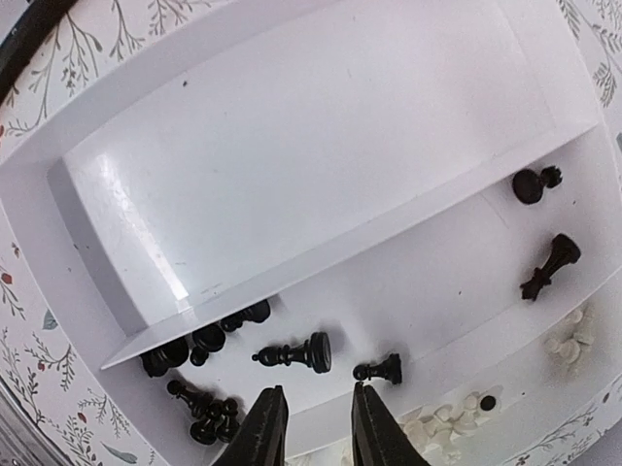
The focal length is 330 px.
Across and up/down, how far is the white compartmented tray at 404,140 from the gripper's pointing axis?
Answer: 40 millimeters right and 64 millimeters up
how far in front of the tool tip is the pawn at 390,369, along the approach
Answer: About 43 millimeters
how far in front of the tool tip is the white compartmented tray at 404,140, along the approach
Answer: About 81 millimeters
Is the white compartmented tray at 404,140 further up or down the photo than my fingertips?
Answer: Up
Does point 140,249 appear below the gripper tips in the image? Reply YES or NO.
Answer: NO
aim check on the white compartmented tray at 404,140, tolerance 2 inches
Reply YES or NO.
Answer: NO
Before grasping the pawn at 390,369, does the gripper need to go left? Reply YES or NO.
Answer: NO
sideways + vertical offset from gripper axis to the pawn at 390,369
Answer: 37 millimeters right and 37 millimeters down
